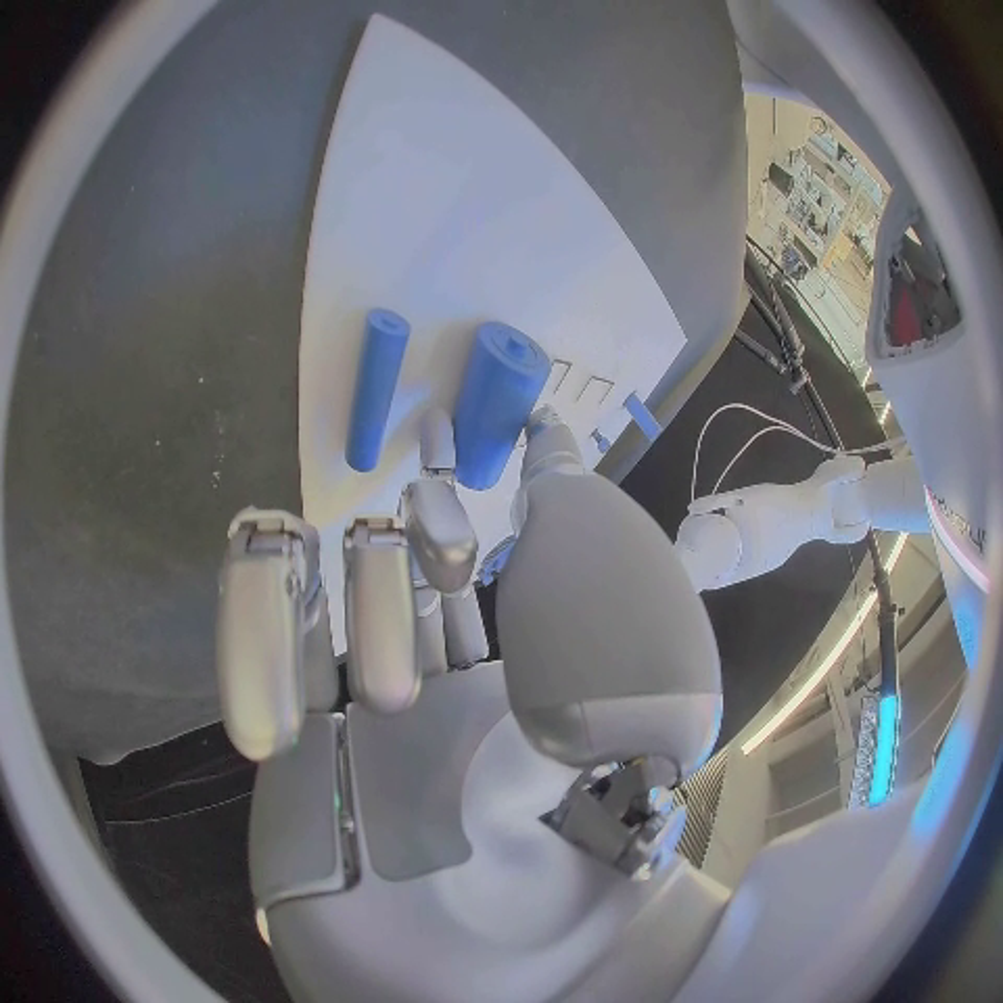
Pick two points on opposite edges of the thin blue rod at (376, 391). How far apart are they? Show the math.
Physical size ≈ 5.0 cm
Edge pixels: (363, 472), (389, 313)
Size in pixels = sqrt((389 - 363)^2 + (472 - 313)^2) = 161 px
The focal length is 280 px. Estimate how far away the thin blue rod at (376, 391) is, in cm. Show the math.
Distance from the camera = focal length * physical size / size in pixels = 280 * 5.0 / 161 = 8.7 cm
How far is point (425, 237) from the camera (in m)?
0.074
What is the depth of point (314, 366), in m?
0.079
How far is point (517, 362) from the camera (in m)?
0.102
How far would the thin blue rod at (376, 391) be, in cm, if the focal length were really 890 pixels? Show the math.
Distance from the camera = focal length * physical size / size in pixels = 890 * 5.0 / 161 = 27.6 cm
